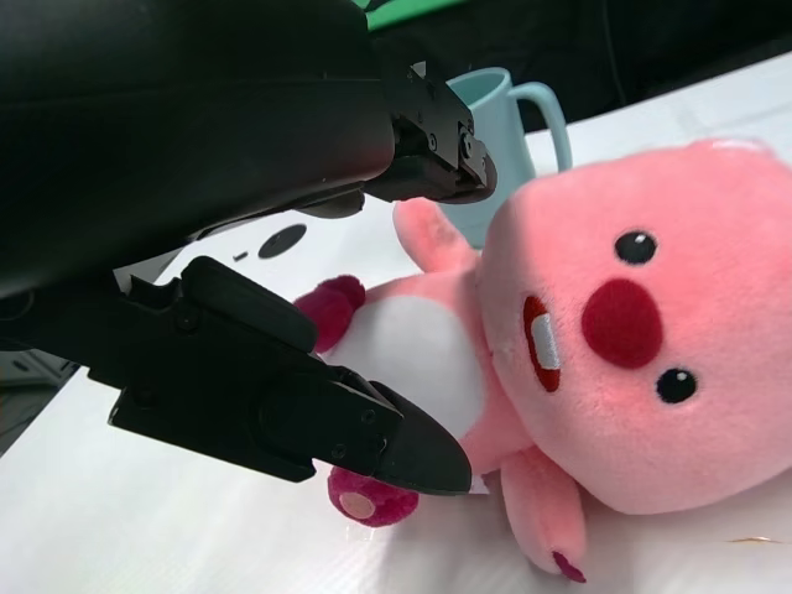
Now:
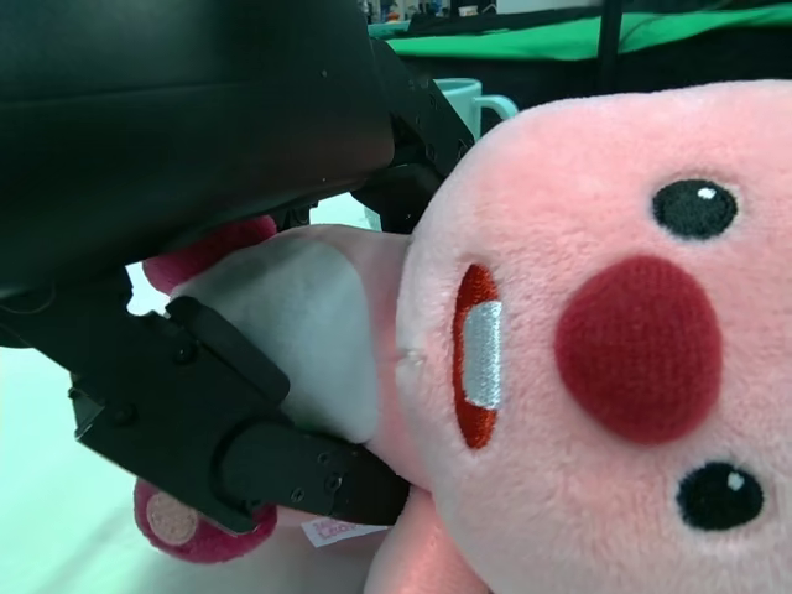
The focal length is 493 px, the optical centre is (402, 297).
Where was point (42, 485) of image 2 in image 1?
[301, 516]
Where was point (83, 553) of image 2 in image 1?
[356, 556]
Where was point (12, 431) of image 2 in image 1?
[258, 481]
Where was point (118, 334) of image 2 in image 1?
on the gripper
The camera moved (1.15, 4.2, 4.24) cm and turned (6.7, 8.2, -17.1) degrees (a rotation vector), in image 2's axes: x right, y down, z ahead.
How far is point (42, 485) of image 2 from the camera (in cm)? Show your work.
Match in image 1: (301, 516)
Lens distortion: small
Corrected for the turn = (301, 516) rotated by (-6.7, -8.2, 17.1) degrees = (140, 546)
Shift in x = 140 - 42 = 98 px
Pixels from centre = 140 - 402 = -262 px
Depth = (focal length * move right - pixels from centre * move ahead) / shift = (493 * 1.15 - (-262) * 4.24) / 98 = (566.95 - (-1110.88)) / 98 = 1677.83 / 98 = 17.1 cm
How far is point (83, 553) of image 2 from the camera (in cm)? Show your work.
Match in image 1: (356, 556)
Lens distortion: small
Corrected for the turn = (356, 556) rotated by (-6.7, -8.2, 17.1) degrees = (186, 606)
Shift in x = 186 - 83 = 103 px
Pixels from centre = 186 - 402 = -216 px
Depth = (focal length * move right - pixels from centre * move ahead) / shift = (493 * 1.15 - (-216) * 4.24) / 103 = (566.95 - (-915.84)) / 103 = 1482.79 / 103 = 14.4 cm
